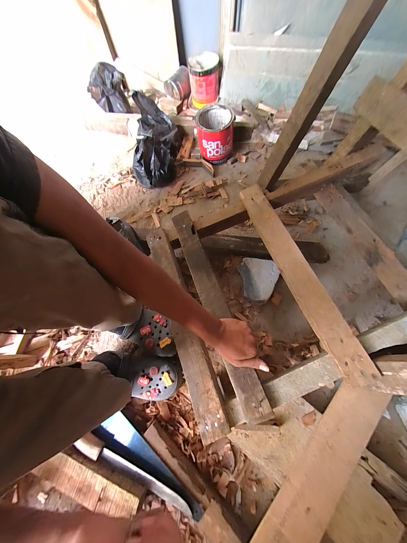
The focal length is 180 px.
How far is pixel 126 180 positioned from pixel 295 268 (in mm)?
789

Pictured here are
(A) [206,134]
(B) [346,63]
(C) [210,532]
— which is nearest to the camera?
(B) [346,63]

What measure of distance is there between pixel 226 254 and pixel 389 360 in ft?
1.508

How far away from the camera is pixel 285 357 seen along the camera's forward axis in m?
0.516

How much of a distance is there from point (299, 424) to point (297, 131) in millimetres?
693

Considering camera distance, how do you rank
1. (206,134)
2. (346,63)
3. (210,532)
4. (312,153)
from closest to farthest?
(346,63) < (210,532) < (206,134) < (312,153)

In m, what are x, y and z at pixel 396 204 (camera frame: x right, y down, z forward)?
(0.758, -0.264, 0.696)

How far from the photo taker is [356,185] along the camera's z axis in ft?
2.231

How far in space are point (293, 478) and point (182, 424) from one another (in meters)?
0.271

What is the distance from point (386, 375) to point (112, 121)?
4.412ft

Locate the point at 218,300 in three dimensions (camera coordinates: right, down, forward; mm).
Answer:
(37, 72, 441)

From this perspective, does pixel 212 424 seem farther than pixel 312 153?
No

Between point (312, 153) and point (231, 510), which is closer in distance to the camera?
point (231, 510)

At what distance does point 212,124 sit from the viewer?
813mm

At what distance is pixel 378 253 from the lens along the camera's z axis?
1.486 feet

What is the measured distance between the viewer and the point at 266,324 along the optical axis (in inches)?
23.26

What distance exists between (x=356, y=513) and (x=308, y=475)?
0.112 m

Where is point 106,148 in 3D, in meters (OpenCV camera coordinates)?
(-0.517, -0.653, 0.946)

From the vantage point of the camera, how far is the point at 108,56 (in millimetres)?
991

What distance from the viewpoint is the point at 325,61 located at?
1.029ft

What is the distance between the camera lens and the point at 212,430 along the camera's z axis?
36.9cm

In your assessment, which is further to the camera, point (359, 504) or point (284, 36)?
point (284, 36)

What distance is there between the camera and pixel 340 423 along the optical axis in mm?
427
